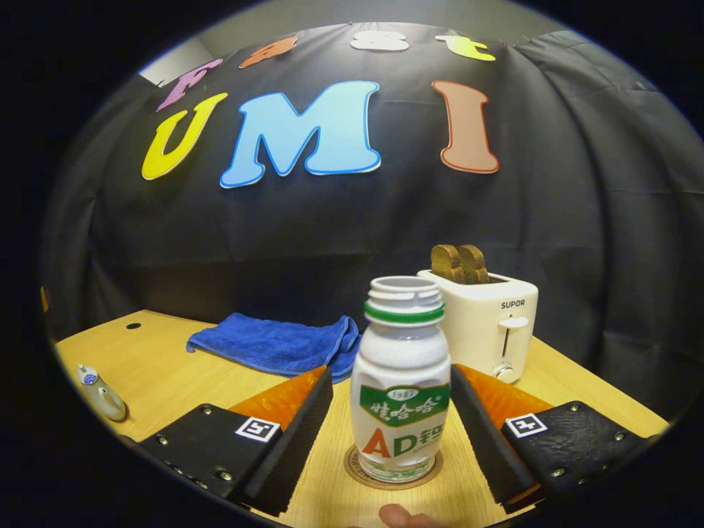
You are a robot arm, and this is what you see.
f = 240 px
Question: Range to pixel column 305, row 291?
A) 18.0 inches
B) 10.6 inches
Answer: A)

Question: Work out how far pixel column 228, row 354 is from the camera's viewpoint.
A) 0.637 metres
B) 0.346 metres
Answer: B)

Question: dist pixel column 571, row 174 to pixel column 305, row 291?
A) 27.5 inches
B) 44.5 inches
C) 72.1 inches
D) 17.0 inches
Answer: A)

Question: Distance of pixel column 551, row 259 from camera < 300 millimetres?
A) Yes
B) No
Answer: B)

